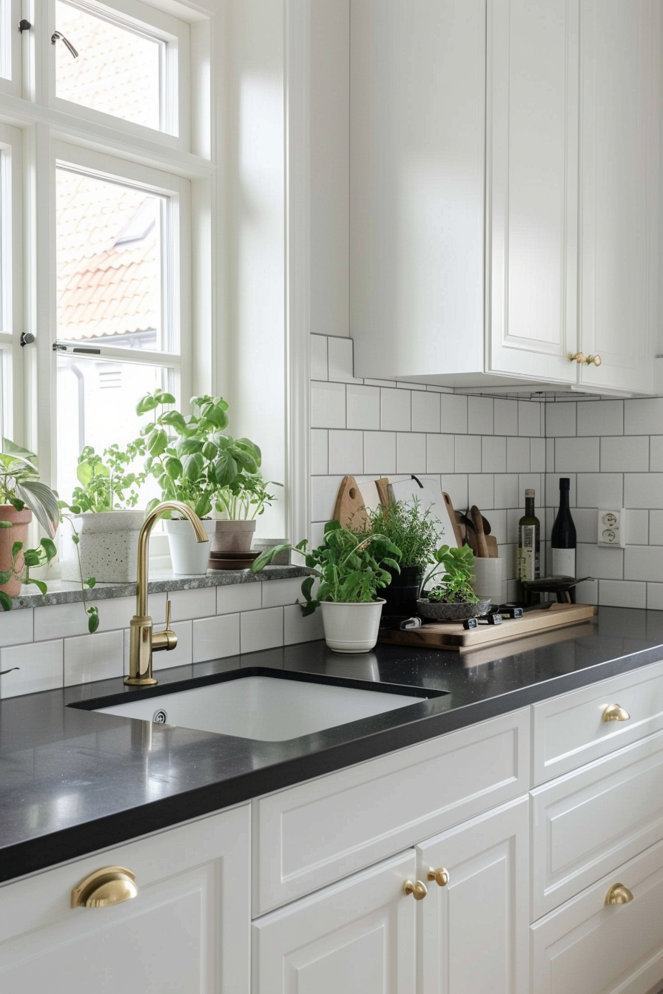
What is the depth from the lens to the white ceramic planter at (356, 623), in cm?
219.5
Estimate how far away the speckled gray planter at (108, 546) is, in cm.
195.0
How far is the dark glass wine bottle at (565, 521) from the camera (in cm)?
314.8
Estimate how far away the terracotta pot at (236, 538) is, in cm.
226.0
